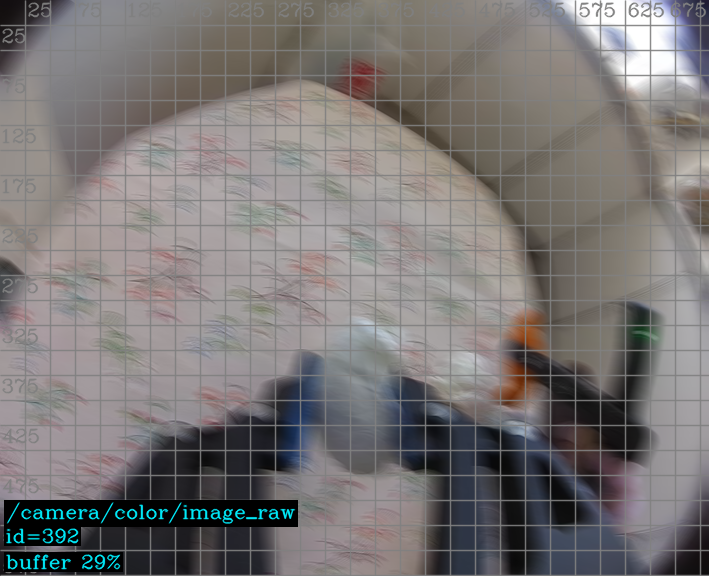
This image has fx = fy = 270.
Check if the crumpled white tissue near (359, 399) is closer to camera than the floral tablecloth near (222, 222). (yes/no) yes
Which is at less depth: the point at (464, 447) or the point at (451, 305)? point at (464, 447)
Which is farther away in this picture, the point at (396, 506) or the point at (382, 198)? point at (382, 198)
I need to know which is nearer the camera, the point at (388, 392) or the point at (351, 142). point at (388, 392)
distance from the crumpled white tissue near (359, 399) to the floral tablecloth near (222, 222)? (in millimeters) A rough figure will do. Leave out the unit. 162
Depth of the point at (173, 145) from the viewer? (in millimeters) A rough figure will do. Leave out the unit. 178
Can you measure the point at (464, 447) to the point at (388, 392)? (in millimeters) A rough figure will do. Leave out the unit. 42
